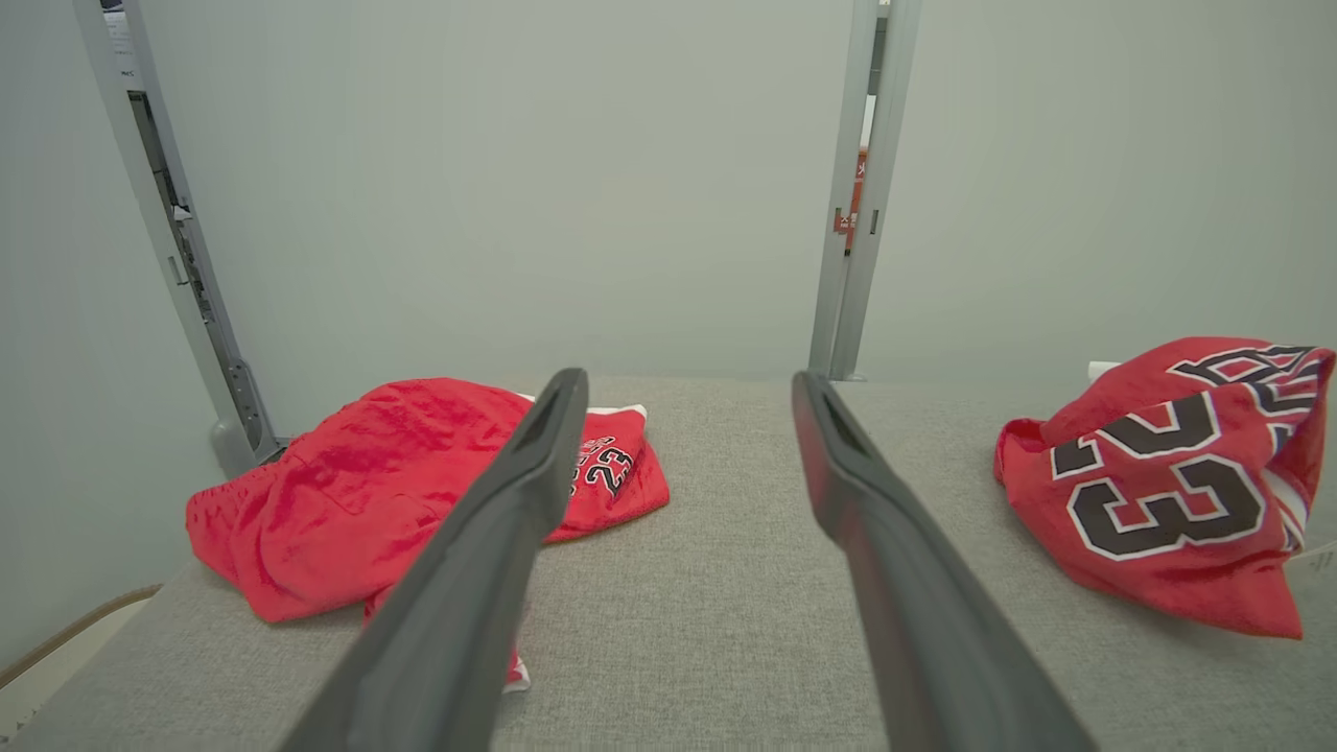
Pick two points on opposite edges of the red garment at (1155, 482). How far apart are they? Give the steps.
True size: about 13.5 cm
Edge pixels: (1141, 601), (1172, 342)
Size in the image = sqrt((1172 - 1141)^2 + (601 - 342)^2) = 261 px
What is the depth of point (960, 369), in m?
0.806
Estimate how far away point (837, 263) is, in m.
0.749
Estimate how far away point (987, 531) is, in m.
0.307
